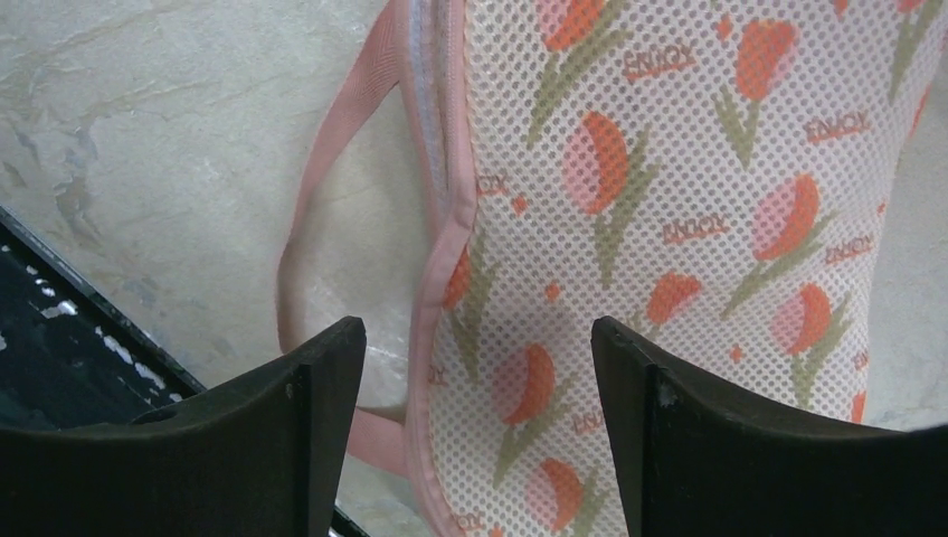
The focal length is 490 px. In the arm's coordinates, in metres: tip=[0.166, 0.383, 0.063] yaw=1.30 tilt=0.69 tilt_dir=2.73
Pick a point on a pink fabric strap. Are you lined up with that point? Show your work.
Pink fabric strap: at (377, 435)
Spot straight below the gripper: (476, 322)
Error right in the image ≈ -0.038 m
Error up in the image ≈ -0.065 m
Image right, in the arm's axes = (cos(yaw), sin(yaw)) = (cos(1.30), sin(1.30)) = (0.267, 0.964)
Image up, in the arm's axes = (-sin(yaw), cos(yaw)) = (-0.964, 0.267)
Move = error right · image right + error up · image up = -0.038 · (0.267, 0.964) + (-0.065) · (-0.964, 0.267) = (0.053, -0.054) m
Target = tip + move = (0.166, 0.383) + (0.053, -0.054) = (0.219, 0.329) m
Distance to move = √(0.053² + (-0.054)²) = 0.076 m
Lined up (within 0.02 m)? 0.076 ≥ 0.02, so no
